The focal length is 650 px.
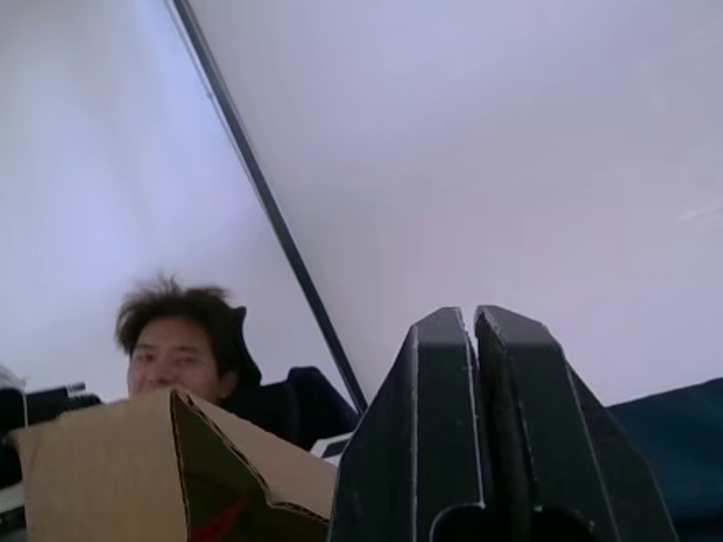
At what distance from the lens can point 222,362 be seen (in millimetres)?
962

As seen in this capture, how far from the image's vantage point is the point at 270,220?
3.813 ft

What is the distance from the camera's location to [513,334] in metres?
0.080

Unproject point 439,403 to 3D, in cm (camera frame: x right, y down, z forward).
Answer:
(0.8, 1.4, 6.8)

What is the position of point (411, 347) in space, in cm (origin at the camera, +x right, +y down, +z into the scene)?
(0.6, 1.0, 8.0)

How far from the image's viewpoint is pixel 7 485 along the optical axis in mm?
229

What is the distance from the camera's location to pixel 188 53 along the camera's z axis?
1192 millimetres

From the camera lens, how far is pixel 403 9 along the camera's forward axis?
3.108 ft

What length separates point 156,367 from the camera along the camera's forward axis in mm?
948

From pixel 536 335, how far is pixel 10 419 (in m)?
0.219

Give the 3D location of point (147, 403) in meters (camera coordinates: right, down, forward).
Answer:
(-0.042, 0.026, 0.130)

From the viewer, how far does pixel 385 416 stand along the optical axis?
2.74 inches

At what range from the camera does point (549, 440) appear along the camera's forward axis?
0.063m
